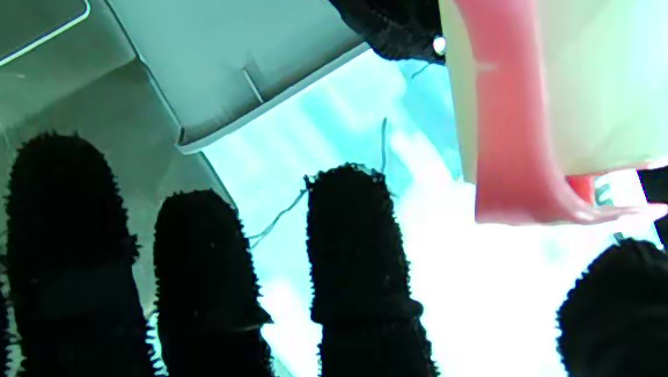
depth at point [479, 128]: 4 inches.
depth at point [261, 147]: 23 inches.
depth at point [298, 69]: 13 inches.
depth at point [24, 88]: 19 inches.
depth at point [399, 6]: 7 inches.
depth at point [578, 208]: 4 inches.
